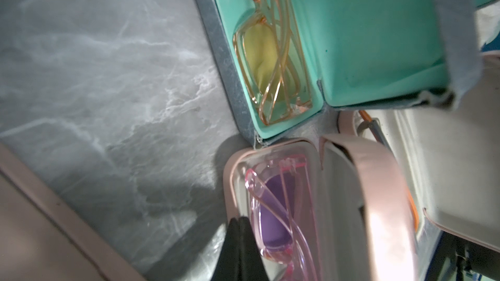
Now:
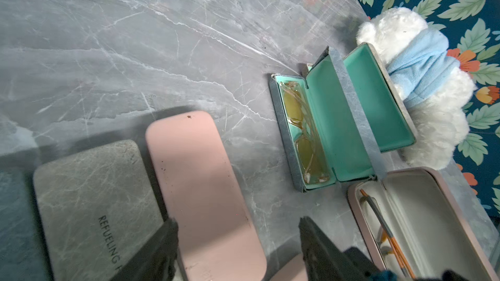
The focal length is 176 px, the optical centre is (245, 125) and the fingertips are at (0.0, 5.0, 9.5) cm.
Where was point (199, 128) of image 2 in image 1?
out of view
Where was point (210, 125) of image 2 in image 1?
out of view
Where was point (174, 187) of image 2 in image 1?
out of view
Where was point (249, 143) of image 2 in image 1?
[104, 48]
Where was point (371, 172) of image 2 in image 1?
[429, 82]
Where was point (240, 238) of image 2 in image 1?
out of view
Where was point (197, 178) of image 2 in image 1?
out of view
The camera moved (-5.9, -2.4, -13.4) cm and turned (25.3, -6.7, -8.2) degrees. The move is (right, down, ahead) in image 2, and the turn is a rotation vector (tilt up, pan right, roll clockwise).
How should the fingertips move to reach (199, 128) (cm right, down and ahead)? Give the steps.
Match in image 1: out of view, so can't triangulate
Depth ≈ 18.0 cm
Right of the camera = (x - centre x) × depth / focal length = (199 - 245) × 18.0 / 176 = -4.7 cm
Down from the camera = (y - centre y) × depth / focal length = (128 - 125) × 18.0 / 176 = 0.3 cm
From the fingertips = (right, down, depth) - fingertips = (-4.7, 0.3, 18.0) - (0.0, 5.0, 9.5) = (-4.7, -4.7, 8.5) cm
If I closed now, would that point be between the fingertips? no
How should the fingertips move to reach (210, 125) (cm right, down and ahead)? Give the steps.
Match in image 1: out of view, so can't triangulate
Depth ≈ 18.6 cm
Right of the camera = (x - centre x) × depth / focal length = (210 - 245) × 18.6 / 176 = -3.7 cm
Down from the camera = (y - centre y) × depth / focal length = (125 - 125) × 18.6 / 176 = 0.0 cm
From the fingertips = (right, down, depth) - fingertips = (-3.7, 0.0, 18.6) - (0.0, 5.0, 9.5) = (-3.7, -5.0, 9.1) cm
If I closed now, would that point be between the fingertips? no
